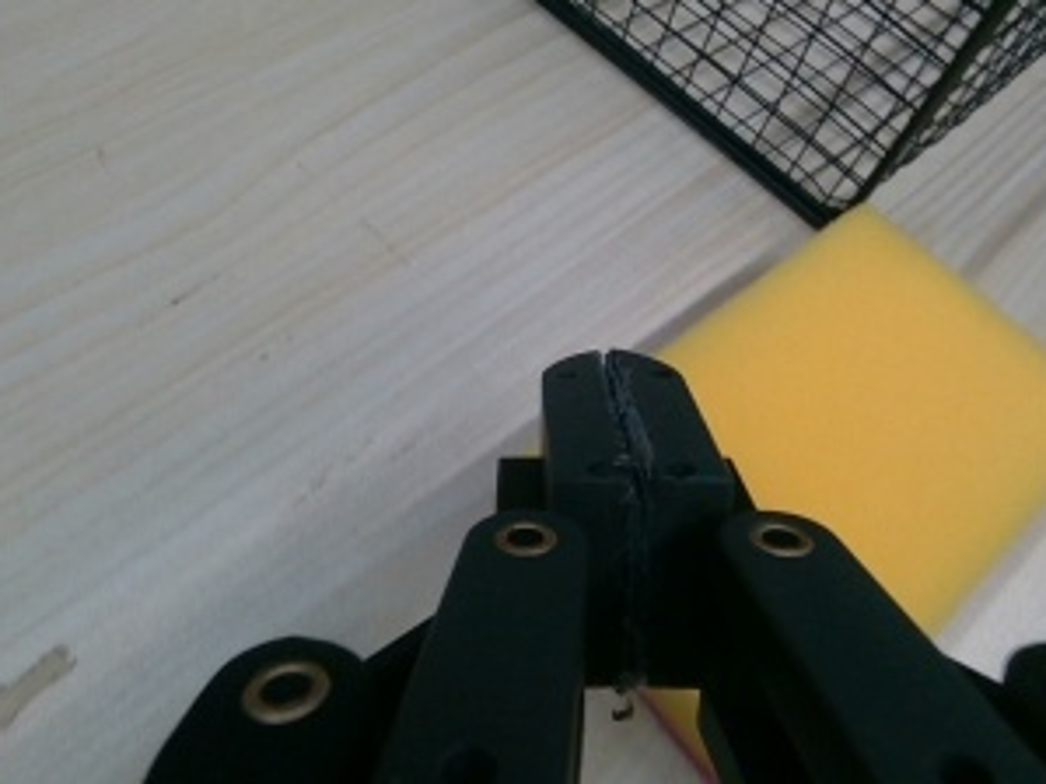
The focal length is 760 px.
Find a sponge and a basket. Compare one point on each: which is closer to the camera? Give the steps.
Sponge: pixel (900, 418), depth ≈ 14.9 cm
Basket: pixel (771, 15), depth ≈ 24.6 cm
Comparison: 14.9 < 24.6
Closer: sponge
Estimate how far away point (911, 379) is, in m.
0.153
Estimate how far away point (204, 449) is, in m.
0.162
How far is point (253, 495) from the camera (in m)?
0.159
